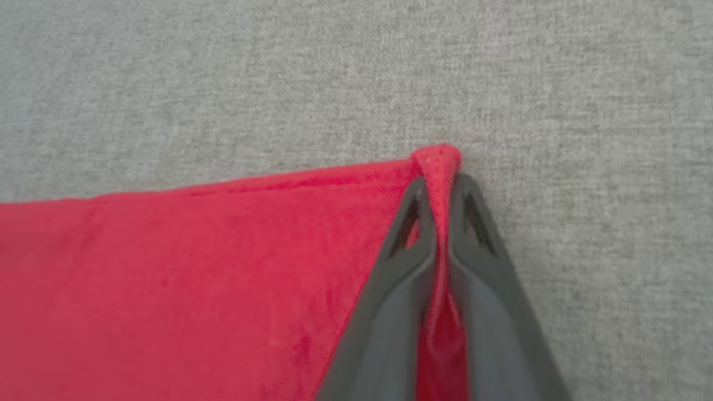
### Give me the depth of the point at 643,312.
Estimated at 8.2 centimetres.

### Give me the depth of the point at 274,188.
Estimated at 11.9 centimetres.

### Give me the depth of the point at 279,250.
Estimated at 11.3 centimetres.

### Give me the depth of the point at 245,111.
Estimated at 13.5 centimetres.

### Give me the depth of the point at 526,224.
Estimated at 9.5 centimetres.

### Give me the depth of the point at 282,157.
Estimated at 12.5 centimetres.

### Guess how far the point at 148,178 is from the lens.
Roughly 14.3 centimetres.

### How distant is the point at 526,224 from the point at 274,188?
About 6.2 centimetres apart.

